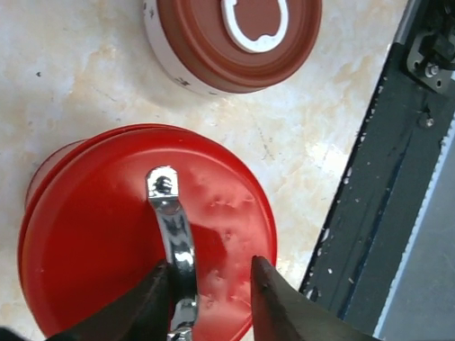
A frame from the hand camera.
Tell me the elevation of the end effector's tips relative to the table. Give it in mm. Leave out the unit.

167

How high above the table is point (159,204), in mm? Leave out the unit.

163

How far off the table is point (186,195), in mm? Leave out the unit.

159

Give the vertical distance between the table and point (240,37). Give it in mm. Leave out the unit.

66

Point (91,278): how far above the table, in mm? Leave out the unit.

156

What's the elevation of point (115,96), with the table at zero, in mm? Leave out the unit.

0

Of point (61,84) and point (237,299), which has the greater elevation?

point (237,299)

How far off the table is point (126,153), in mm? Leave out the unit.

156

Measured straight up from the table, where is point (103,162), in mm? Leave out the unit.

156

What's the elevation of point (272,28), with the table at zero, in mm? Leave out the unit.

66

